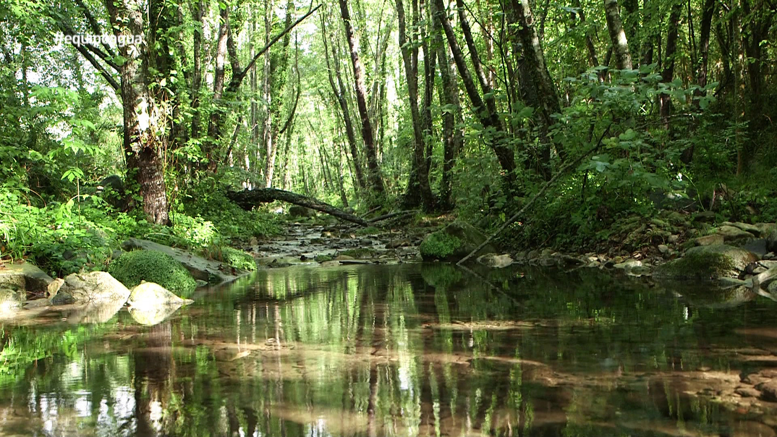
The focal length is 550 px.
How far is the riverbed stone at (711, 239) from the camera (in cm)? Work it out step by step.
Opposite edges: (694, 241), (724, 238)
True size ≈ 37.3 cm
Size in the image = √((724 − 694)² + (241 − 238)²) = 30 px
Distance = focal length × true size / size in the image = 550 × 37.3 / 30 = 683.8 cm
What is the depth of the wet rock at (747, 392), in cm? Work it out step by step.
Opposite edges: (733, 391), (760, 392)
True size ≈ 11.5 cm
Size in the image = √((760 − 733)² + (392 − 391)²) = 27 px
Distance = focal length × true size / size in the image = 550 × 11.5 / 27 = 234.3 cm
